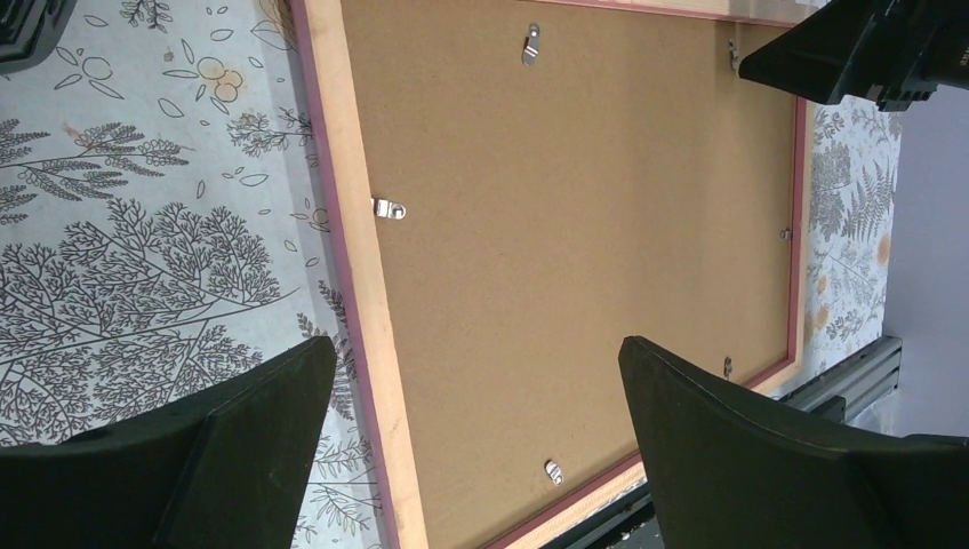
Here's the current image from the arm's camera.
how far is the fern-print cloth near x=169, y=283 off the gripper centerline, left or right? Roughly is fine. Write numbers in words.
Left thirteen centimetres

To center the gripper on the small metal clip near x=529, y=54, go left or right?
Right

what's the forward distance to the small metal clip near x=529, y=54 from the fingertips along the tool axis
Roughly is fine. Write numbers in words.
Nineteen centimetres

